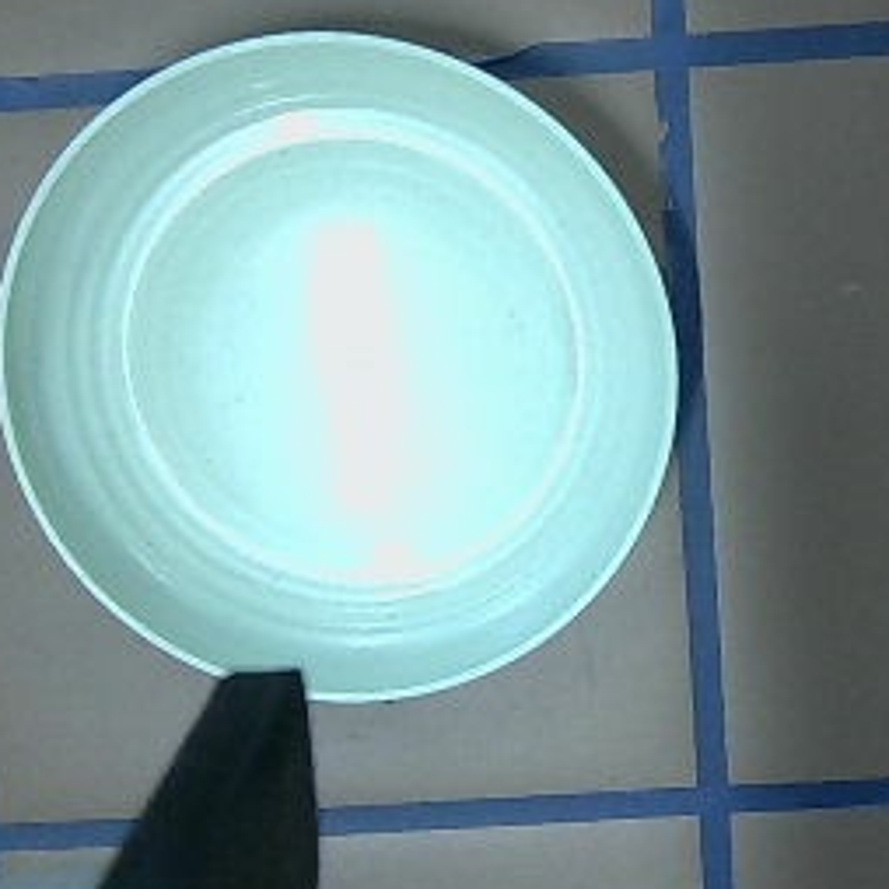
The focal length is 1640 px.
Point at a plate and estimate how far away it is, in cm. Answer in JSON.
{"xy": [341, 351], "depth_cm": 49.0}
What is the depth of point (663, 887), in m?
0.531
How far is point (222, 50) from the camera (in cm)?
45.6
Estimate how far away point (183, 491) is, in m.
0.496
